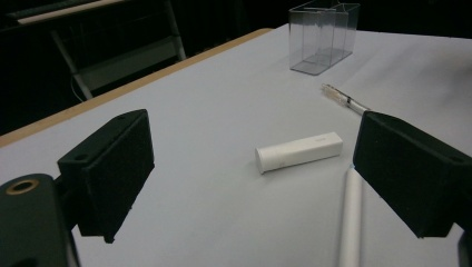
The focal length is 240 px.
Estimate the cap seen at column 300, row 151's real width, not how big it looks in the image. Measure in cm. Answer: 2.3 cm.
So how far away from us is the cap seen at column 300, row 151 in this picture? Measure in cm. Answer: 24.5 cm.
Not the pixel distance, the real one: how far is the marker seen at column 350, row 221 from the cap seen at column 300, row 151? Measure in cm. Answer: 8.0 cm.
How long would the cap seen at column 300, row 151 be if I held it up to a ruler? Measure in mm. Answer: 89 mm.
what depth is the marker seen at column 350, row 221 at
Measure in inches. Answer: 7.4 in.
